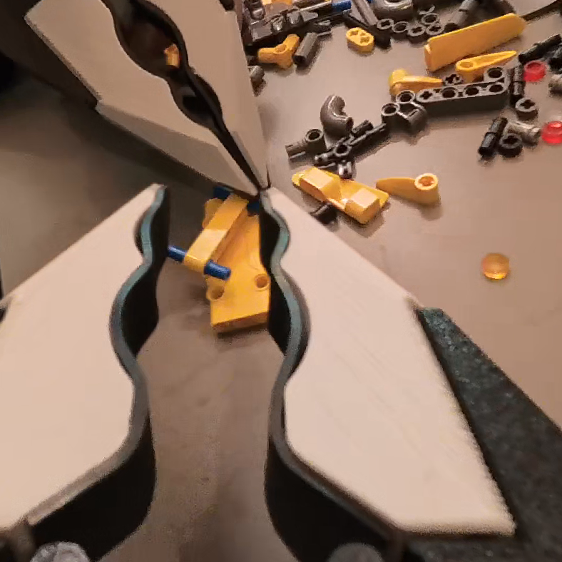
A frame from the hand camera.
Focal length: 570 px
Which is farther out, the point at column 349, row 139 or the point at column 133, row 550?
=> the point at column 349, row 139
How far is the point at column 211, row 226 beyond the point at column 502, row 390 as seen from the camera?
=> around 12.1cm
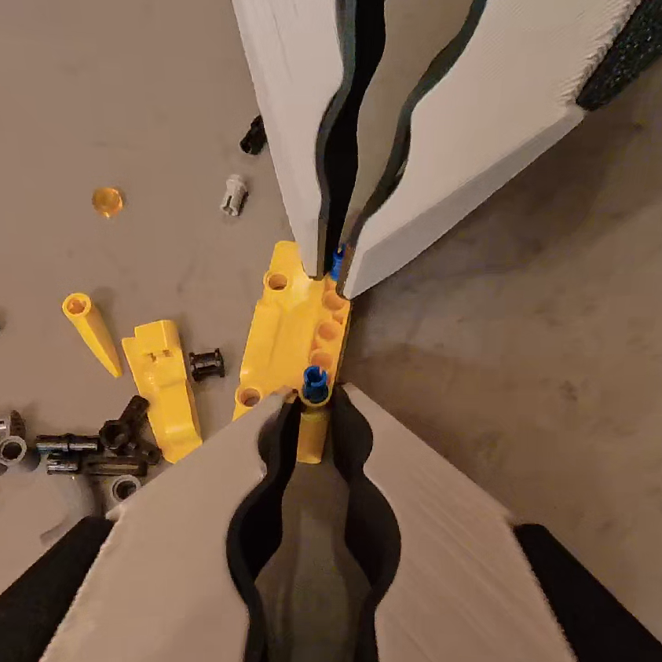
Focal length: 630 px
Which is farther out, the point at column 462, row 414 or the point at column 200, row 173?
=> the point at column 200, row 173
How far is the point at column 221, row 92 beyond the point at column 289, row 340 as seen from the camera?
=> around 4.7cm
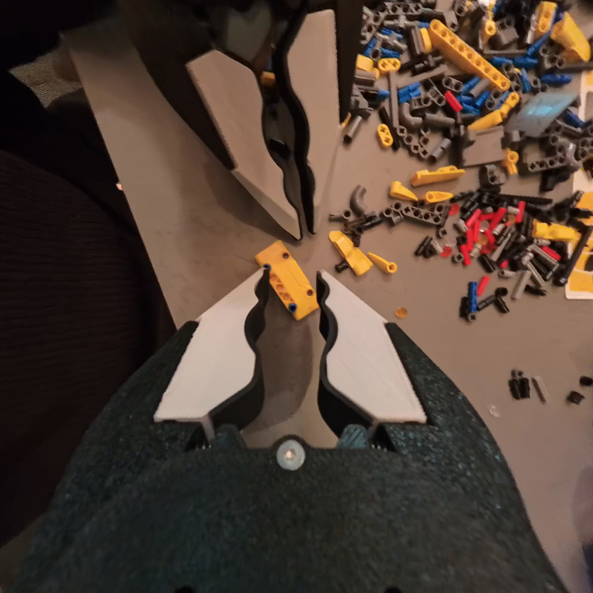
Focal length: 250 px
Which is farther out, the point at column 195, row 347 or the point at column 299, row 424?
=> the point at column 299, row 424
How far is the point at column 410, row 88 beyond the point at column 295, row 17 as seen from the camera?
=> around 7.6cm
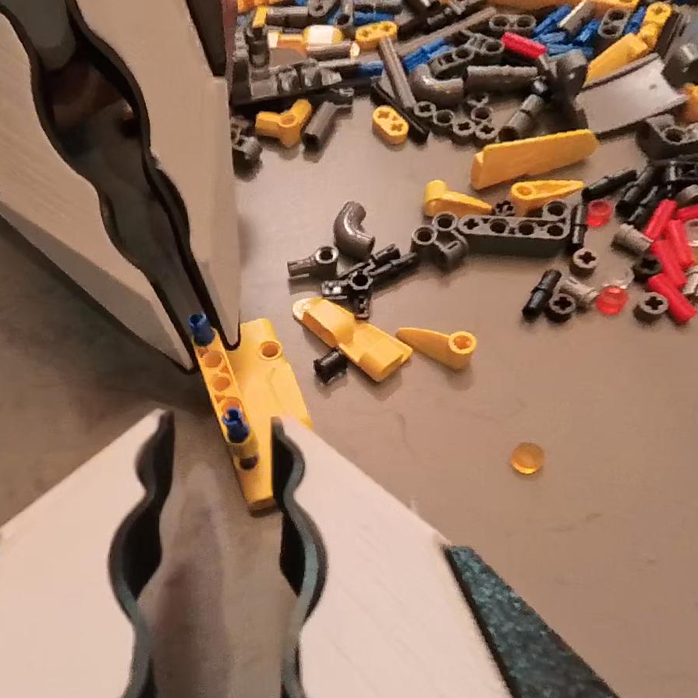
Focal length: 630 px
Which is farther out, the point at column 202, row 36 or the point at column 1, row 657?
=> the point at column 202, row 36
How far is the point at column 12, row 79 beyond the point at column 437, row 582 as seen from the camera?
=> around 6.5cm
